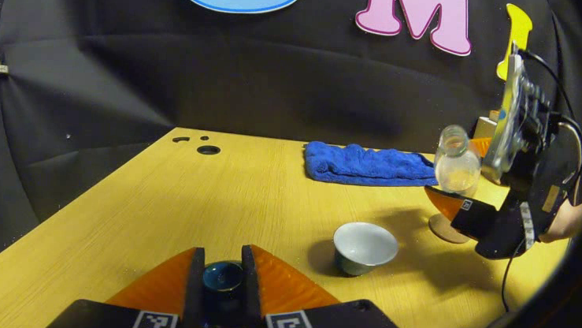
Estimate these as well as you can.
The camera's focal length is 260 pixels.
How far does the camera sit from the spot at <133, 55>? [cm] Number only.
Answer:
46.1
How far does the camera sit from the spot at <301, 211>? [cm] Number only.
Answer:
39.0
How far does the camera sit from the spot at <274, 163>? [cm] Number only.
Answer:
54.0
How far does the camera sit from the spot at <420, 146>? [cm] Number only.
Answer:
67.6
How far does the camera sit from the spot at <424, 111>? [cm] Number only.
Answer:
60.6
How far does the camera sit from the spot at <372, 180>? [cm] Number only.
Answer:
49.6
